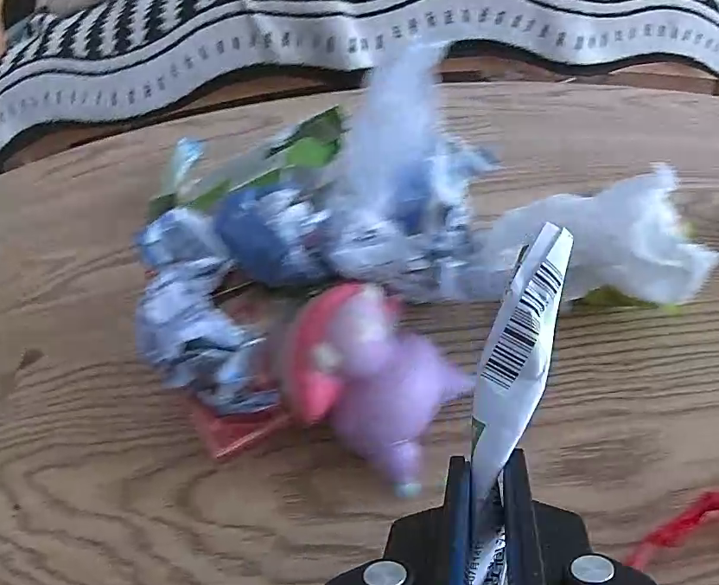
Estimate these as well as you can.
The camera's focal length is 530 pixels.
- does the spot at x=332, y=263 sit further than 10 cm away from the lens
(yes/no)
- yes
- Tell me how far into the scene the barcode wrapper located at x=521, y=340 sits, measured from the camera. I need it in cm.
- 11.4 cm
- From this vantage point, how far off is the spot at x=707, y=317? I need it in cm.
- 23.9 cm
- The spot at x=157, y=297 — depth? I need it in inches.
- 7.3 in
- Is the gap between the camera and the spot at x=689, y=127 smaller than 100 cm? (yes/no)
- yes
